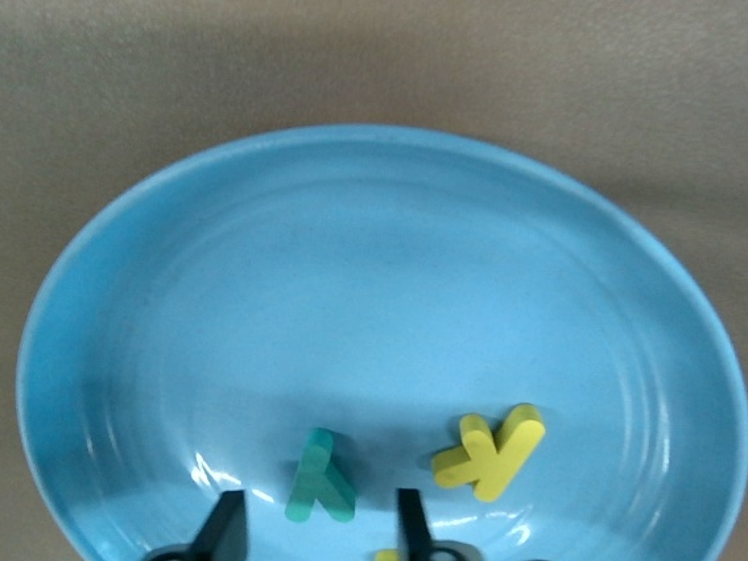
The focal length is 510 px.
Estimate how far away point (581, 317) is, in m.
0.13
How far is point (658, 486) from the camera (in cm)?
14.6
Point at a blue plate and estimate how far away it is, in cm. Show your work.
Position in the image: (325, 292)
Opposite edges: (17, 379), (742, 379)
Apparent size = 742 - 17 = 725 px
Actual size: about 17.9 cm
Distance from the camera = focal length * actual size / apparent size = 510 * 17.9 / 725 = 12.6 cm
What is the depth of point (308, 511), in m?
0.17
